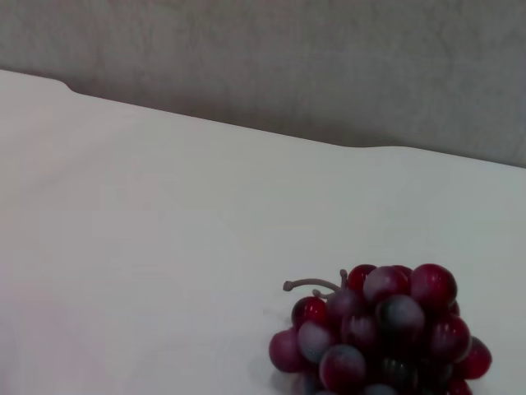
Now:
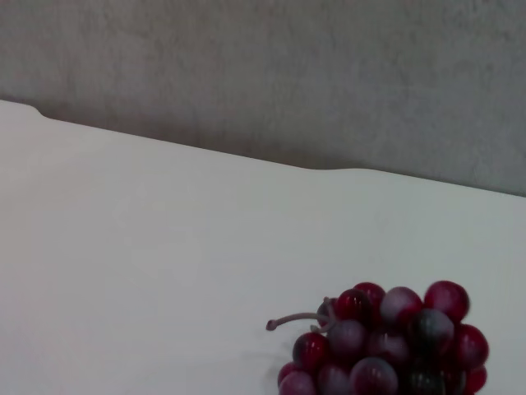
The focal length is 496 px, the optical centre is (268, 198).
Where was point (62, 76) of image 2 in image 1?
[90, 51]
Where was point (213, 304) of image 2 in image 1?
[252, 286]
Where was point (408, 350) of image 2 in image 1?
moved
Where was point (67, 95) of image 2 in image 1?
[96, 69]
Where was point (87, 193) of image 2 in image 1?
[120, 170]
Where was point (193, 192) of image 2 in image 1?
[226, 170]
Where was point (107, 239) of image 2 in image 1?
[142, 218]
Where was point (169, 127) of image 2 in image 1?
[199, 102]
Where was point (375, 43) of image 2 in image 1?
[418, 13]
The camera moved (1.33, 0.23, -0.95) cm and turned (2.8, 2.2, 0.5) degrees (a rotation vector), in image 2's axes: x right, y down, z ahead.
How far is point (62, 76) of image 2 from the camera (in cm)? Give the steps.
Same point in image 1: (90, 51)
Lens distortion: small
Without the rotation = (90, 51) rotated by (-2.8, -2.2, -0.5) degrees = (70, 77)
Parallax in x = 70 - 62 = 8 px, too small to triangulate
Depth ≈ 57.5 cm
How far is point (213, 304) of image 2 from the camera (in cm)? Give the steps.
Same point in image 1: (252, 286)
Lens distortion: small
Without the rotation = (252, 286) rotated by (-2.8, -2.2, -0.5) degrees = (234, 312)
Parallax in x = 234 - 213 = 21 px
Pixels from centre = 234 - 268 = -34 px
Depth = (focal length · move right - pixels from centre · move ahead) / parallax = (496 · 1.33 - (-34) · (-0.95)) / 21 = (659.68 - 32.3) / 21 = 627.38 / 21 = 29.9 cm
